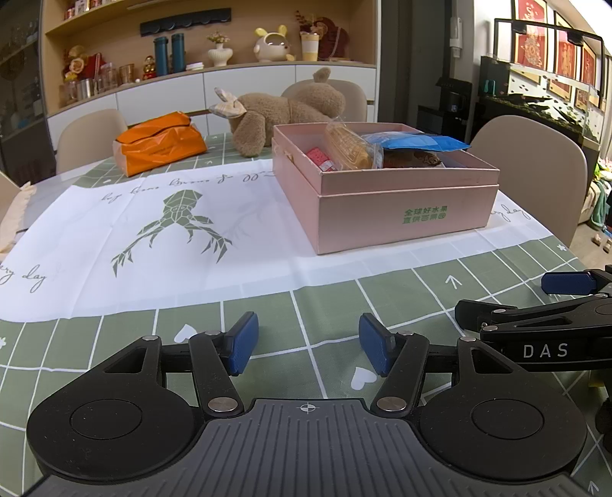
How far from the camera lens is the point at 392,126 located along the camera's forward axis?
0.382 m

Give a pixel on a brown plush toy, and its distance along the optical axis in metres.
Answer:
(283, 111), 0.462 metres

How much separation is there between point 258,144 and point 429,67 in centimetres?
310.7

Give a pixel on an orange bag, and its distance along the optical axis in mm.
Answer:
(160, 143), 421 mm

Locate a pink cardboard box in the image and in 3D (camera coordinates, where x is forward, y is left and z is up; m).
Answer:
[405, 208], at (0.225, -0.083, 0.036)

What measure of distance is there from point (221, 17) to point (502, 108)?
1.935m

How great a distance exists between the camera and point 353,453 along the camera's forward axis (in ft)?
0.149

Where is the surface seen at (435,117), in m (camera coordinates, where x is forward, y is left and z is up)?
(1.889, -1.009, 1.051)

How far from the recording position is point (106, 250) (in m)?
0.235

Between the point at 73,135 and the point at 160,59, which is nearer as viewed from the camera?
the point at 73,135

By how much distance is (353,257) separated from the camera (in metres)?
0.228

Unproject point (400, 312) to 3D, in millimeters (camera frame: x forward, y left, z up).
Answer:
(180, -62, -39)

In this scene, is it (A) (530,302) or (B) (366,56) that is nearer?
(A) (530,302)

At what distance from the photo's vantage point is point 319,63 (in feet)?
3.737

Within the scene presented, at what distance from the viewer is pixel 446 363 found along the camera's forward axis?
86mm

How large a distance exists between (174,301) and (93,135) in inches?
45.36

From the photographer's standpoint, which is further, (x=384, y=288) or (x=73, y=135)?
(x=73, y=135)

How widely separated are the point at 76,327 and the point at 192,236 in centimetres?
13.7

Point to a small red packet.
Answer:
(321,158)

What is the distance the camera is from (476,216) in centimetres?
25.6

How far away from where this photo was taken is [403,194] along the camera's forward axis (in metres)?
0.216

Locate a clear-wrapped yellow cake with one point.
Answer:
[350,147]

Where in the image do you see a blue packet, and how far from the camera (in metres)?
(424, 143), 0.245 metres
